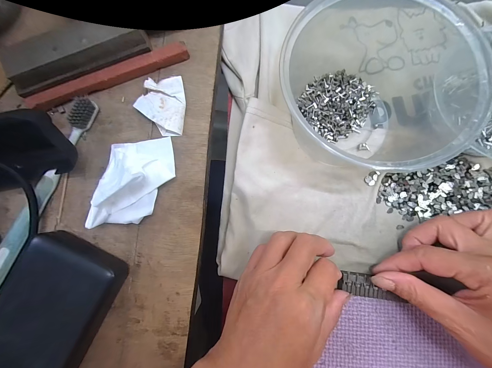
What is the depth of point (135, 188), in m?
0.153
